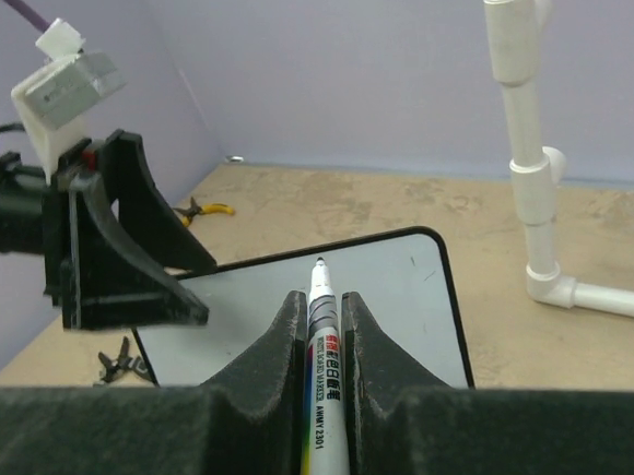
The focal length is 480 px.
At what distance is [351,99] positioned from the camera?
2.641 ft

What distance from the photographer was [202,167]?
3.495 feet

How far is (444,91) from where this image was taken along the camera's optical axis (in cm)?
69.8

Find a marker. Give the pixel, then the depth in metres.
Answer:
(323,355), 0.114 metres

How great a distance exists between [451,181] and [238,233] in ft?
1.205

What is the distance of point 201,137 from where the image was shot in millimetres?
1056

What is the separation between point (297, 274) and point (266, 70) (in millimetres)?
585

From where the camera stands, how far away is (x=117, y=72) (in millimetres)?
280

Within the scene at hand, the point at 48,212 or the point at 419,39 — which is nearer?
the point at 48,212

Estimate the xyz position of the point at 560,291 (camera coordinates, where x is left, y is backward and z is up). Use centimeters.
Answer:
(-25.4, -48.5, -5.6)

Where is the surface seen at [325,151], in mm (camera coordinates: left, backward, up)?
(-17, -919, 165)

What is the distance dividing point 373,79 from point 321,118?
0.145 metres

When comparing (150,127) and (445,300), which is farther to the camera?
(150,127)

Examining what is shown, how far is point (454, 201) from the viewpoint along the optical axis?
2.301 ft

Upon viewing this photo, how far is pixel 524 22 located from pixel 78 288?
345 millimetres

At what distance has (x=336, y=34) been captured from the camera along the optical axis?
2.421ft

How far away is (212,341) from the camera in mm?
422

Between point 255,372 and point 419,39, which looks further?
point 419,39
